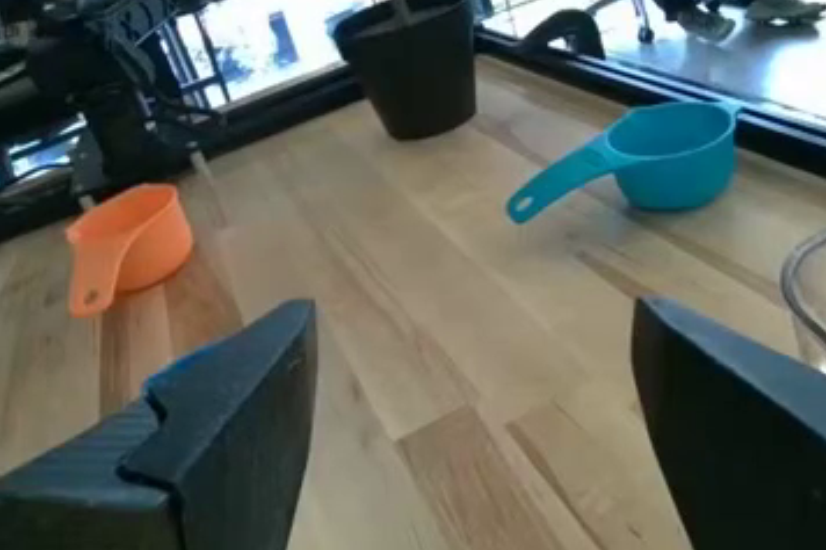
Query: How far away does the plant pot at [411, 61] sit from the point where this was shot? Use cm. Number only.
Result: 59.4
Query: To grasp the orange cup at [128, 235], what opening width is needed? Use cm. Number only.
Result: 8.2
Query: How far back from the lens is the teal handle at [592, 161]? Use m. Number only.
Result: 0.419
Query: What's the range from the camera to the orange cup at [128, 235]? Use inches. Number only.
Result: 20.0
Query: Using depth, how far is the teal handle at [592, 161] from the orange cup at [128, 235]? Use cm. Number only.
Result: 31.0
